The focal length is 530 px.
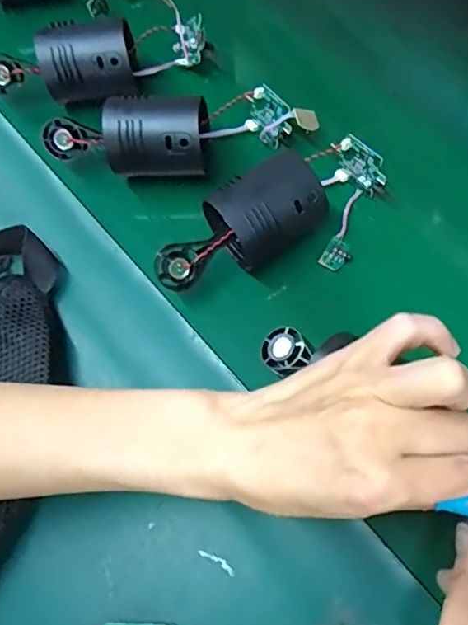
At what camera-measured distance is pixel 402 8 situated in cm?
64.0

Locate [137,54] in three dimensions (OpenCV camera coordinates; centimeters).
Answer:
(-7.7, -20.8, 43.6)

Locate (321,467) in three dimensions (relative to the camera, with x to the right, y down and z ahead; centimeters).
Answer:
(3.4, 6.0, 20.4)

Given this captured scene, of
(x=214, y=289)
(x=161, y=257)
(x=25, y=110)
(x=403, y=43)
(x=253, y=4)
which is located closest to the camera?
(x=161, y=257)

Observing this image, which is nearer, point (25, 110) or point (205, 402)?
point (205, 402)

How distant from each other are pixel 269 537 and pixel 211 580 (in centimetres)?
3.8

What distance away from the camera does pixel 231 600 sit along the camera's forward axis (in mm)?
286

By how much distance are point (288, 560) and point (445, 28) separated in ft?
1.996

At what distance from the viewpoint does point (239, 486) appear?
0.228m

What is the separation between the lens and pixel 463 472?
8.05 inches

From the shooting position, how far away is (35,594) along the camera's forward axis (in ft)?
0.963

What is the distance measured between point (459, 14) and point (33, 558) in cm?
64.9

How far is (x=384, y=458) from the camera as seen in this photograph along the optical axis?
194 millimetres

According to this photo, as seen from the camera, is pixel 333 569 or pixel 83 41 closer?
pixel 333 569

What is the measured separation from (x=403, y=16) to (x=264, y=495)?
64.9 centimetres

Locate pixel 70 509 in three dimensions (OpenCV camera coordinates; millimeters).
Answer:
(-88, 107, 303)

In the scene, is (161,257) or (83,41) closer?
(161,257)

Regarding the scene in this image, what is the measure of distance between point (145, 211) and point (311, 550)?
0.283m

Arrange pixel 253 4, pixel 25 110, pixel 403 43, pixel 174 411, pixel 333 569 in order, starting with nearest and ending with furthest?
1. pixel 174 411
2. pixel 333 569
3. pixel 25 110
4. pixel 403 43
5. pixel 253 4

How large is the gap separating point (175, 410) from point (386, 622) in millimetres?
155

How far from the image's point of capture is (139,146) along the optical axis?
1.200 feet

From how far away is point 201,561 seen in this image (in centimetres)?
29.3

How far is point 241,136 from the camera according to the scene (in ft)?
1.368
